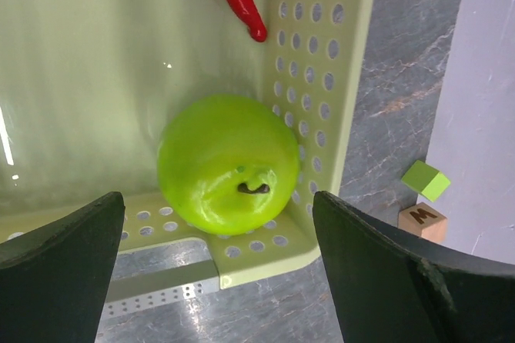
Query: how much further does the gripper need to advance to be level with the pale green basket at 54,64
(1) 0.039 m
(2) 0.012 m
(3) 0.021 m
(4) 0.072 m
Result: (4) 0.072 m
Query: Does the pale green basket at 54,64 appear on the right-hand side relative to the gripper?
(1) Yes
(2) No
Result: (2) No
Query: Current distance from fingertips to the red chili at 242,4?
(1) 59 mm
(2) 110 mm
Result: (2) 110 mm
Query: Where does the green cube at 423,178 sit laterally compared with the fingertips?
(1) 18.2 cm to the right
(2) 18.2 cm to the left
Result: (1) 18.2 cm to the right
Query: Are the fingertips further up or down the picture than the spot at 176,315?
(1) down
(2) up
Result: (2) up
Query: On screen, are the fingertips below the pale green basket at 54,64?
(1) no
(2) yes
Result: (2) yes
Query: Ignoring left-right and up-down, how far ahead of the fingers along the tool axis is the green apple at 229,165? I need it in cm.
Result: 1.8 cm
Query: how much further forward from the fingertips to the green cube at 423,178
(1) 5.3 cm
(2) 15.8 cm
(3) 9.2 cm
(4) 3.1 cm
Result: (3) 9.2 cm
